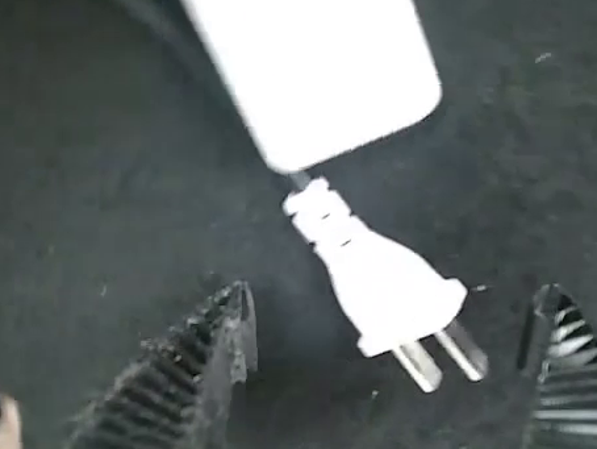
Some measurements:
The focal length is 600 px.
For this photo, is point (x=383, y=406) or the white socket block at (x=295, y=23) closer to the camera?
the white socket block at (x=295, y=23)

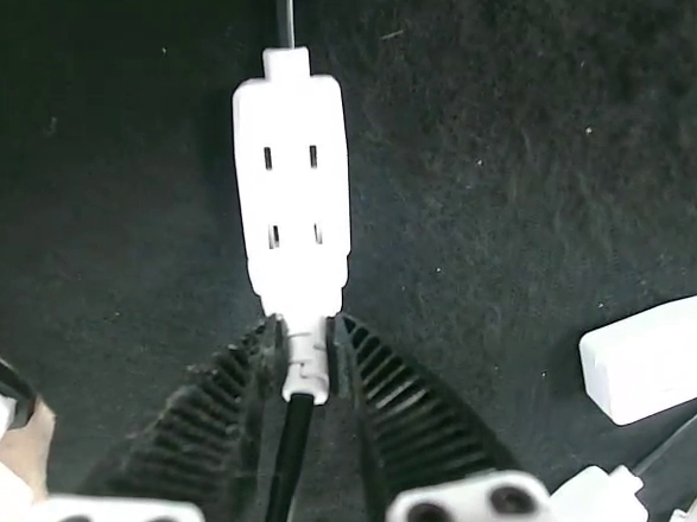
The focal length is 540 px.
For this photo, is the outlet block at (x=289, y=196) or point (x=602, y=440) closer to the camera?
the outlet block at (x=289, y=196)

